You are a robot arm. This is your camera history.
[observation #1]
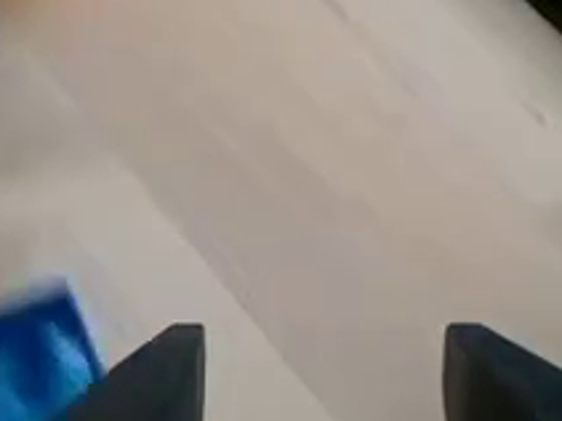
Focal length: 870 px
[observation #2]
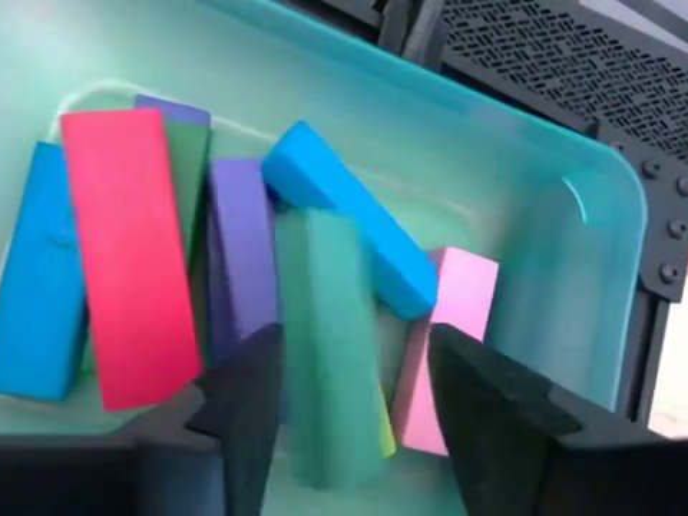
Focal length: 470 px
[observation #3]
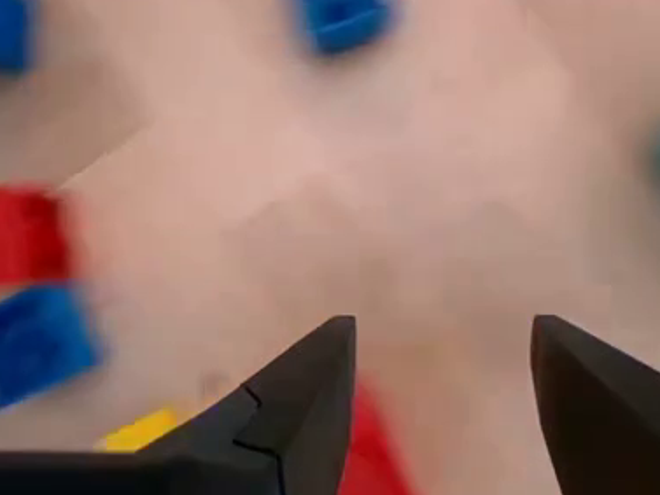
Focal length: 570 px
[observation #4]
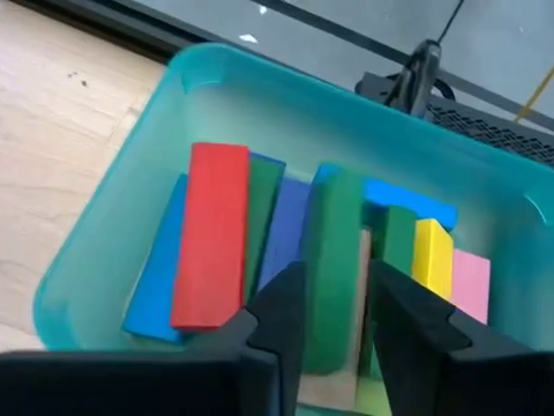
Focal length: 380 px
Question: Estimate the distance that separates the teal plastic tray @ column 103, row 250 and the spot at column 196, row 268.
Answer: 1.3 inches

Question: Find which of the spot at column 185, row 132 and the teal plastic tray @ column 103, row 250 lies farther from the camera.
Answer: the spot at column 185, row 132

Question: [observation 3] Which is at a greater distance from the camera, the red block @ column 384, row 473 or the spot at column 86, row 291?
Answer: the spot at column 86, row 291

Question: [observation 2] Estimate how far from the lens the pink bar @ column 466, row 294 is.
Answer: 7.0 inches

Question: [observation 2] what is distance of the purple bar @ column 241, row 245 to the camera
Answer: 5.2 inches

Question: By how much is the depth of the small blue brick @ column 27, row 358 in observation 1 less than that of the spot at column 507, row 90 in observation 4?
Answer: 52.2 inches

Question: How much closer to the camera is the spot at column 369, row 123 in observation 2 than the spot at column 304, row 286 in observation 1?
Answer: 3.7 inches

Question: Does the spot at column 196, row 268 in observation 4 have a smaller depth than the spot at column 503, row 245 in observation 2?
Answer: yes

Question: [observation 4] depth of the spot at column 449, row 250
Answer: 6.9 inches

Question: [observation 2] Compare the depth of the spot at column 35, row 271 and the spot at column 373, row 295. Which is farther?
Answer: the spot at column 373, row 295

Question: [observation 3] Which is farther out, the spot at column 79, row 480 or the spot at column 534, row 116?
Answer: the spot at column 534, row 116

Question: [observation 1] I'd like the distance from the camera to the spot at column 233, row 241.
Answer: 10.3 inches

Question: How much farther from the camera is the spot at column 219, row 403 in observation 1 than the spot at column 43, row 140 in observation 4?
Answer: 1.7 inches

